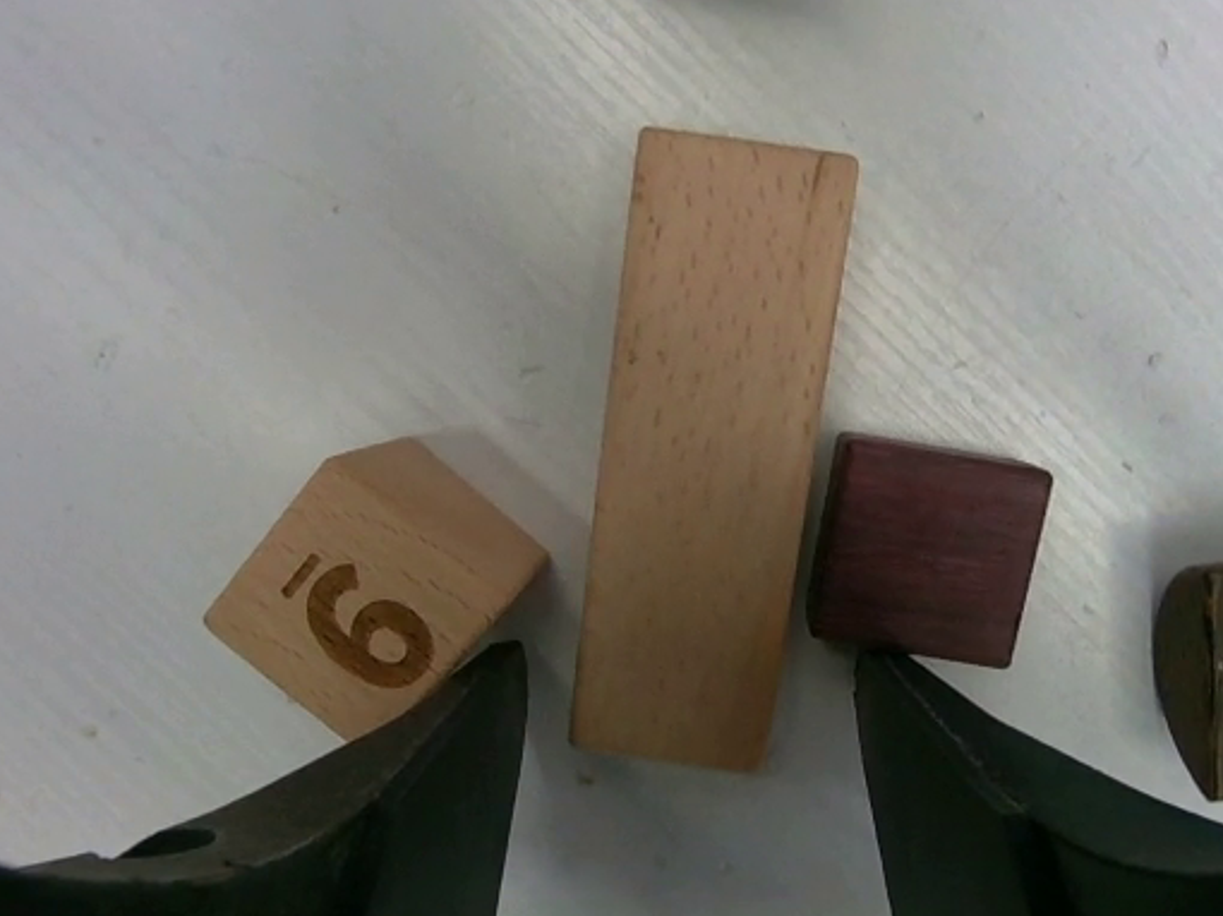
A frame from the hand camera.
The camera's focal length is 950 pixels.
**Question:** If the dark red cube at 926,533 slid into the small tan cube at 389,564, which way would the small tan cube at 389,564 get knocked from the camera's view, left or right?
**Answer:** Left

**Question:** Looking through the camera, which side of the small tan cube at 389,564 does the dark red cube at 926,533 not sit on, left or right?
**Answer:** Left

